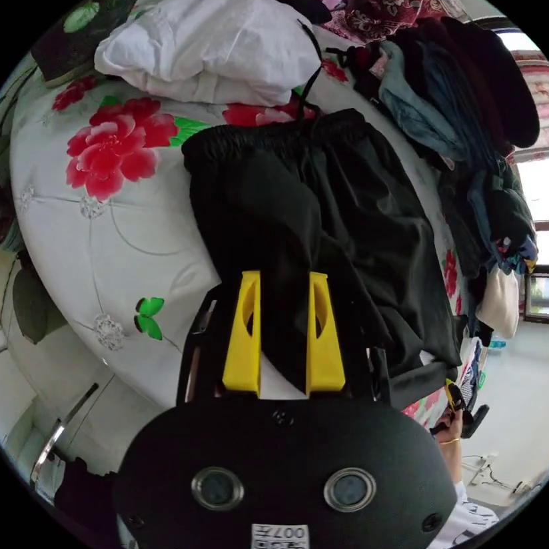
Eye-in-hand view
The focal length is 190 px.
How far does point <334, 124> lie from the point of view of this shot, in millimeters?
204 mm
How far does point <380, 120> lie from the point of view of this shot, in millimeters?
261 mm
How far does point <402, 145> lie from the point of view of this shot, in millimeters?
290 mm
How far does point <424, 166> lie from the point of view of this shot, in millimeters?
331 mm
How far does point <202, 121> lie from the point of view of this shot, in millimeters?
152 mm
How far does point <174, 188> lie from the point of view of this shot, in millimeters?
148 mm
